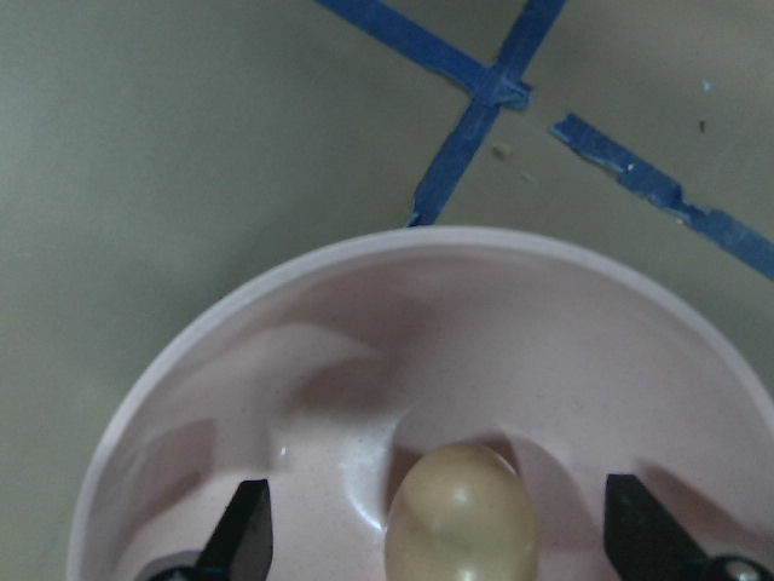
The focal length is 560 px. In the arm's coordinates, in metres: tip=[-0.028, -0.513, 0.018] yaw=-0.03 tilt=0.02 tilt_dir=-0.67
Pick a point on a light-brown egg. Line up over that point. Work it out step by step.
Light-brown egg: pixel (460, 515)
Going straight down, the gripper lands at: (433, 493)
Gap right in the picture ≈ 0.006 m
Gap up in the picture ≈ 0.001 m
Picture right, in the arm's axes = (cos(yaw), sin(yaw)) = (cos(-0.03), sin(-0.03)) = (1.000, -0.030)
Picture up, in the arm's axes = (-sin(yaw), cos(yaw)) = (0.030, 1.000)
Move = gap right × picture right + gap up × picture up = 0.006 × (1.000, -0.030) + 0.001 × (0.030, 1.000) = (0.006, 0.001) m
New position = tip + move = (-0.028, -0.513) + (0.006, 0.001) = (-0.022, -0.512) m
Length of the move = √(0.006² + 0.001²) = 0.006 m
Already lined up (within 0.02 m)? 0.006 < 0.02, so yes
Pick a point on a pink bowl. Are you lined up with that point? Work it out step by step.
Pink bowl: pixel (364, 315)
Going straight down, the gripper lands at: (433, 493)
Gap right in the picture ≈ -0.019 m
Gap up in the picture ≈ 0.052 m
Picture right, in the arm's axes = (cos(yaw), sin(yaw)) = (cos(-0.03), sin(-0.03)) = (1.000, -0.030)
Picture up, in the arm's axes = (-sin(yaw), cos(yaw)) = (0.030, 1.000)
Move = gap right × picture right + gap up × picture up = -0.019 × (1.000, -0.030) + 0.052 × (0.030, 1.000) = (-0.017, 0.053) m
New position = tip + move = (-0.028, -0.513) + (-0.017, 0.053) = (-0.045, -0.460) m
Length of the move = √((-0.017)² + 0.053²) = 0.056 m
Lined up (within 0.02 m)? 0.056 ≥ 0.02, so no
